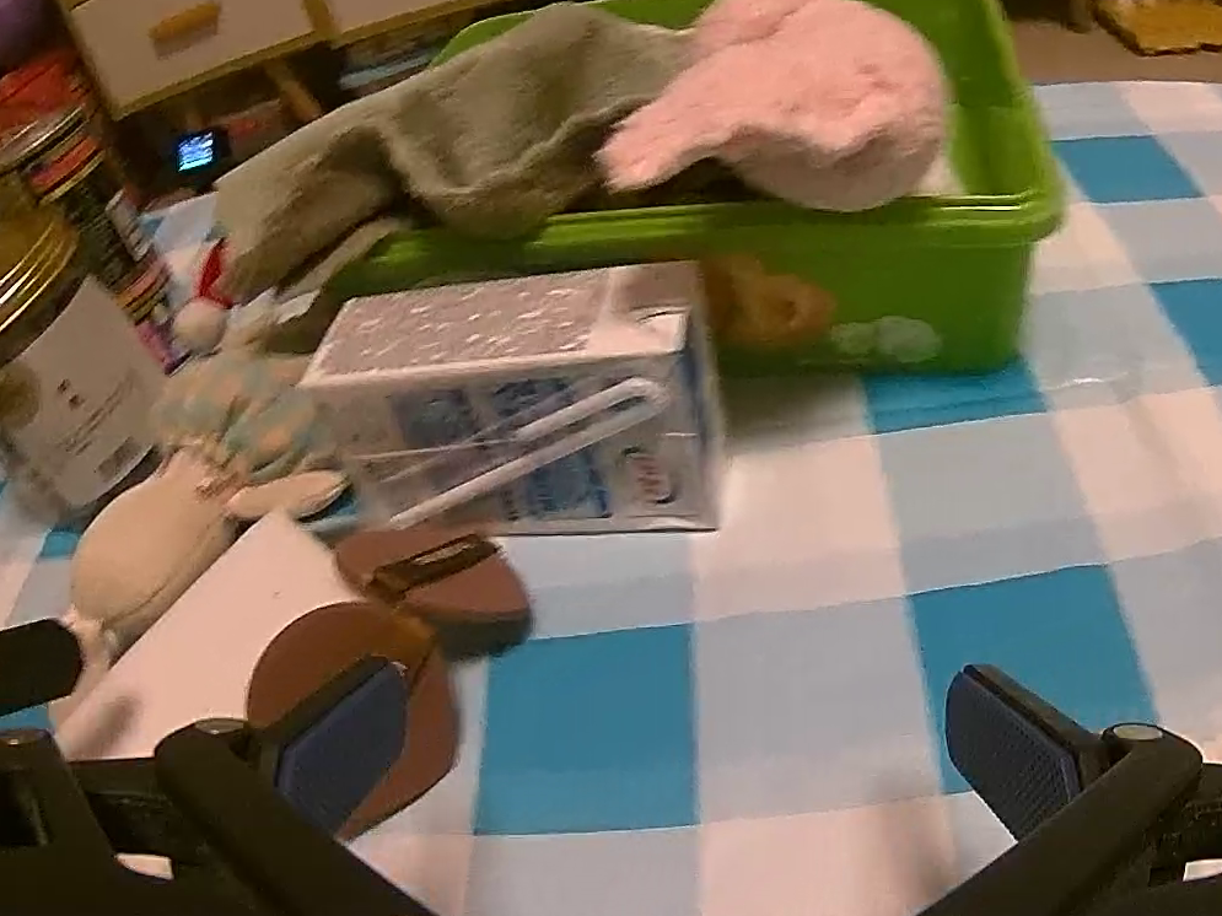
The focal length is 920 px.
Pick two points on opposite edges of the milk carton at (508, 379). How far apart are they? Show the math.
Actual size ≈ 7.2 cm
Edges: (500, 280), (523, 534)
Size in pixels = √((523 − 500)² + (534 − 280)²) = 255 px
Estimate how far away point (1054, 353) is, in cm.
27.2
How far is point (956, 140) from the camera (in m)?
0.371
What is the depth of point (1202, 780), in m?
0.077
